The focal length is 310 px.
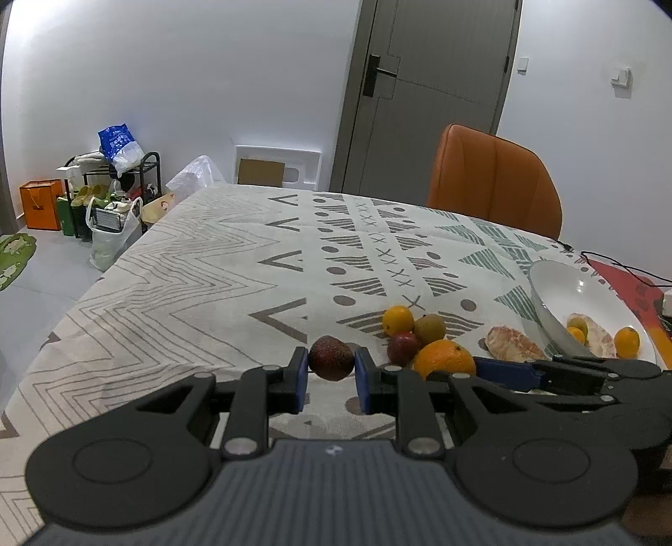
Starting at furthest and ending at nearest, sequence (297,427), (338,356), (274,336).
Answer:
1. (274,336)
2. (297,427)
3. (338,356)

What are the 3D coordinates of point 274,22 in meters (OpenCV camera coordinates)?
(-0.289, -1.276, 1.129)

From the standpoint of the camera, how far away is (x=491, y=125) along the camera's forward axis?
1.45 metres

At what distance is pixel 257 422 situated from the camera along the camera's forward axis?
69 millimetres

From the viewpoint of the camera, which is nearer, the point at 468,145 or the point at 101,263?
the point at 468,145

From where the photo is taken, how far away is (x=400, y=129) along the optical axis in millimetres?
1481

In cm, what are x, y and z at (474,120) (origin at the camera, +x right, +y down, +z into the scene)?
(78.5, -89.0, 144.4)

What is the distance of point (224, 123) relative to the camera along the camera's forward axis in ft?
4.65

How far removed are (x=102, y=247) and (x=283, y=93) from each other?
1.21 metres

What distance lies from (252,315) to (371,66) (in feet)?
5.08

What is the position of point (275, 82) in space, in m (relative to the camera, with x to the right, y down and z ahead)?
(-0.292, -0.996, 1.323)

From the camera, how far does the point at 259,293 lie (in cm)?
24.9

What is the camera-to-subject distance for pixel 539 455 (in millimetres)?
48

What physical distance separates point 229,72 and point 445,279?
1.57m

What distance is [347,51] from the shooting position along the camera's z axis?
1.25 meters

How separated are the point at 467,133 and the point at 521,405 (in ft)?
2.60

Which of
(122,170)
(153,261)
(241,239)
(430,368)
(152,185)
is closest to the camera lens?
(430,368)

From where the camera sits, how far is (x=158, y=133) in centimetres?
139.6

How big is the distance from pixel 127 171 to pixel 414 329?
1728 mm

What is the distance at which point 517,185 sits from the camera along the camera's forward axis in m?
0.74

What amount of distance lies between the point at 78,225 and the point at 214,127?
3.439 ft

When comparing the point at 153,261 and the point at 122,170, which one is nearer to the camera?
the point at 153,261

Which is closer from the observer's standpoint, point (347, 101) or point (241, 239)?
point (241, 239)
